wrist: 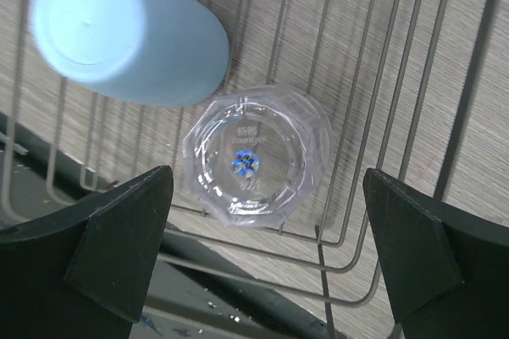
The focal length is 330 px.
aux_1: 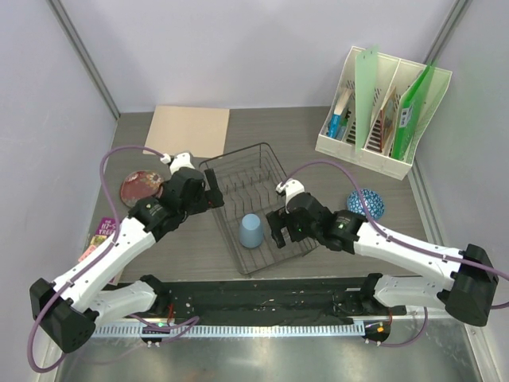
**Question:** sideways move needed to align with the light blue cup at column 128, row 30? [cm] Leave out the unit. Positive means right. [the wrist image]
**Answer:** -5.7

